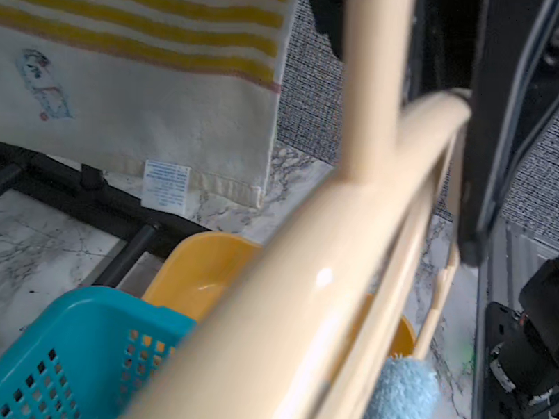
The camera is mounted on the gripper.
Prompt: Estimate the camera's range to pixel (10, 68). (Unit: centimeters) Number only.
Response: 33.3

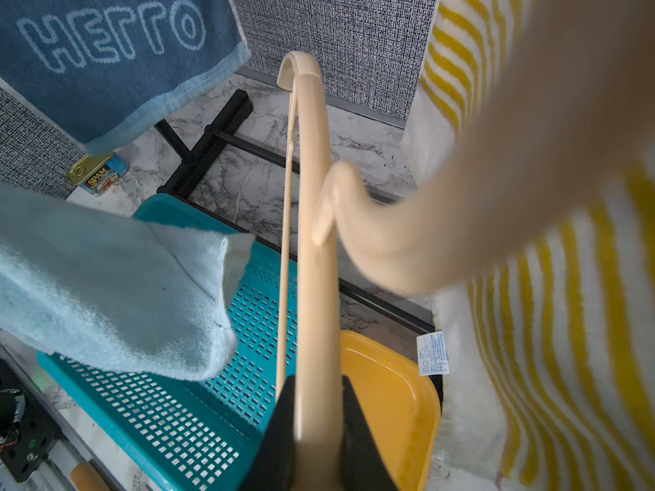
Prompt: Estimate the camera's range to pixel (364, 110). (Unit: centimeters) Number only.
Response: 58.8

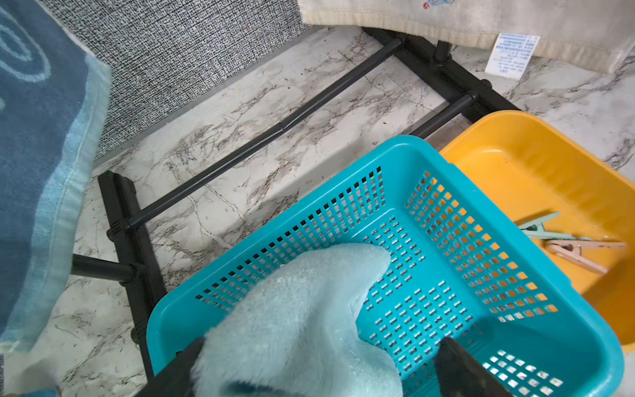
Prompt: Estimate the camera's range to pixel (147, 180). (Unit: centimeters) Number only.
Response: 43.8

